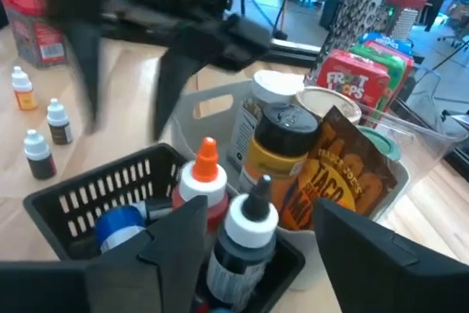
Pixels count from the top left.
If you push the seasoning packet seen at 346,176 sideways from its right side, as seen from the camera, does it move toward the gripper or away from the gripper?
toward the gripper

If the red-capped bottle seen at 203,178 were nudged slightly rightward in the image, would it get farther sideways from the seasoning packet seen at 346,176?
no

